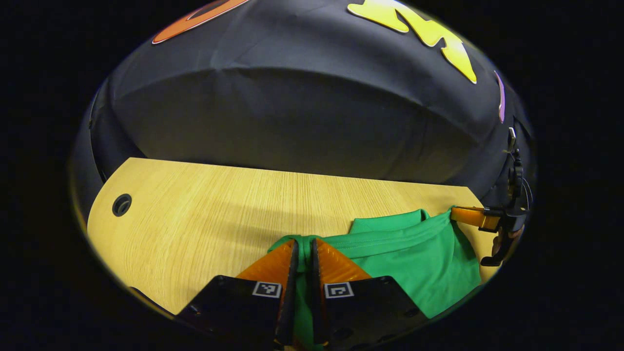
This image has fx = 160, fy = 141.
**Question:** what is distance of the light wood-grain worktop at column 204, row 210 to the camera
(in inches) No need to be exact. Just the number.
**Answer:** 5

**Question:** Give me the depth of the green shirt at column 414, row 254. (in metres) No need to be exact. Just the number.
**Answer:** 0.14

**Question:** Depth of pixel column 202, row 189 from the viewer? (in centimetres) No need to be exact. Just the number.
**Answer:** 16

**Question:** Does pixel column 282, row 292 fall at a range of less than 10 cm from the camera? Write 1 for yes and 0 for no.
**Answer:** 1

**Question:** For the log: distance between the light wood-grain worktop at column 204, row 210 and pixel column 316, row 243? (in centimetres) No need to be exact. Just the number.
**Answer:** 12

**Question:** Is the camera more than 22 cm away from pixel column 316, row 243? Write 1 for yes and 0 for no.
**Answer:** 0

